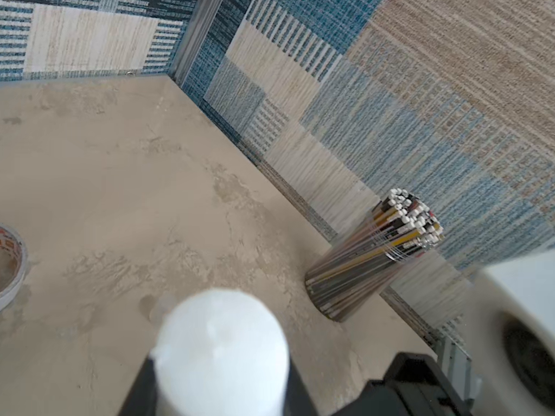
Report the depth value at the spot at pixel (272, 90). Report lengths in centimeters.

Estimated at 73.1 centimeters.

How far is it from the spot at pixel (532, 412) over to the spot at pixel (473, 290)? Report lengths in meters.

Just about 0.026 meters.

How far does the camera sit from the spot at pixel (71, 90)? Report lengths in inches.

Estimated at 21.3 inches.

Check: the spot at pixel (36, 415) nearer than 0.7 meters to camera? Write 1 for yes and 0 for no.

1

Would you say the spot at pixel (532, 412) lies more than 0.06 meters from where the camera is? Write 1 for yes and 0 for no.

1

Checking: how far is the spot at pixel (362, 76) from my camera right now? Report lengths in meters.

I'd say 0.644 meters.

